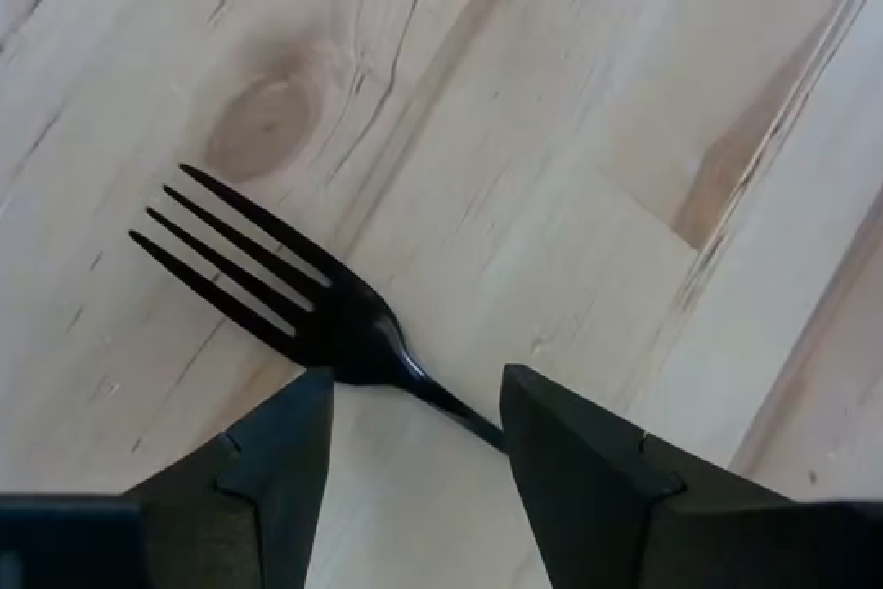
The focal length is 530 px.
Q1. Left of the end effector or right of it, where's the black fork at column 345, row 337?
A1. That's left.

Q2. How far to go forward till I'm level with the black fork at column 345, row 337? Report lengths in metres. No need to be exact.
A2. Estimated 0.01 m.

